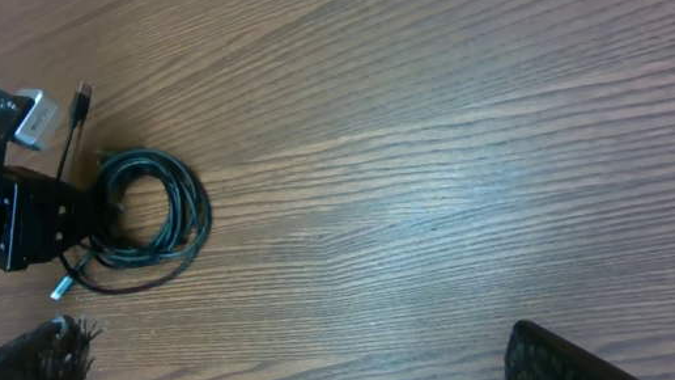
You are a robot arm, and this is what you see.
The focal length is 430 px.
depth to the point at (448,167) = 30.9 cm
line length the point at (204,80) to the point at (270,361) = 25.1 cm
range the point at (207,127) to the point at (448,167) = 21.0 cm
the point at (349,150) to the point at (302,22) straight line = 12.3 cm
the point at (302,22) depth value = 36.1 cm
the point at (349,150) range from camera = 33.2 cm
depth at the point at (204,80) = 38.4 cm
